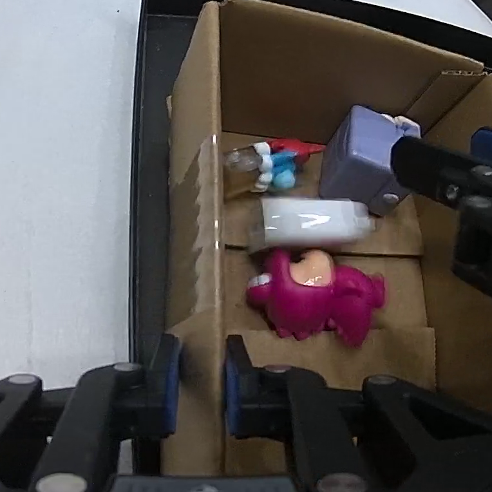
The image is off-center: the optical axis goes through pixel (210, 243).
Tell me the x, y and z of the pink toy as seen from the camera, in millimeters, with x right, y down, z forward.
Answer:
[49, 32, 213]
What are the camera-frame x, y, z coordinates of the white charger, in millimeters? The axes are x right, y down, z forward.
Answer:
[53, -4, 221]
